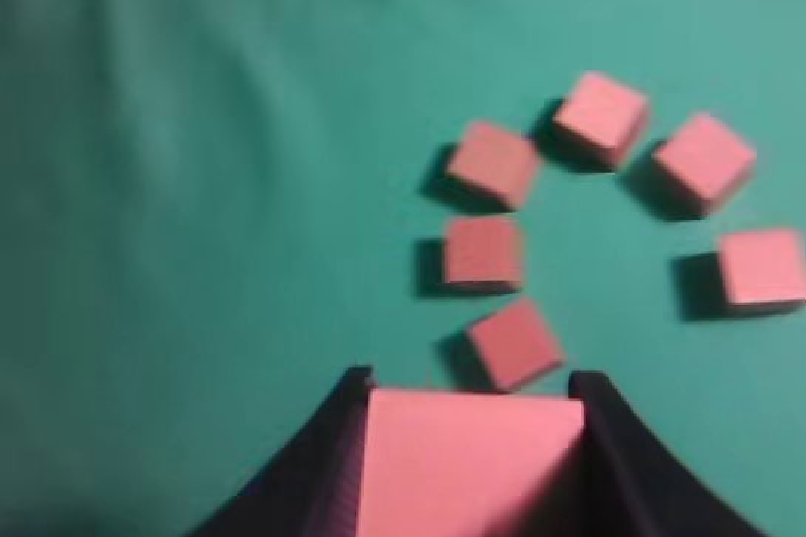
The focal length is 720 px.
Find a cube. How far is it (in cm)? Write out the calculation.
Pixel: (704, 157)
Endpoints: (679, 186), (735, 134)
Apparent span = √((735 - 679)² + (186 - 134)²) = 76 px
Actual span ≈ 3.4 cm
Distance from the camera = focal length × actual span / apparent span = 720 × 3.4 / 76 = 32.2 cm
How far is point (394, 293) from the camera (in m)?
0.37
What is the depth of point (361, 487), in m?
0.09
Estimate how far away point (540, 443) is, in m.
0.10
